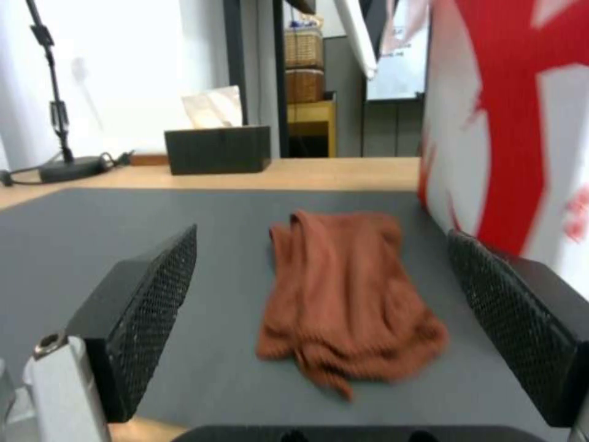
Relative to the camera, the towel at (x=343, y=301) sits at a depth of 226 millimeters.
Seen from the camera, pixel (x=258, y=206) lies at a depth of 489 millimeters.
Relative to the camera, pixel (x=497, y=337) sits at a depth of 94 millimeters.
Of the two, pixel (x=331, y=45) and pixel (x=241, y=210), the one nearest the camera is pixel (x=241, y=210).
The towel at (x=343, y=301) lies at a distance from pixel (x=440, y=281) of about 109 millimeters.
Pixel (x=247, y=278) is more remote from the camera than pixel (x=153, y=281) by 215 millimeters.
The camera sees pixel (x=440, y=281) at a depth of 274 millimeters.
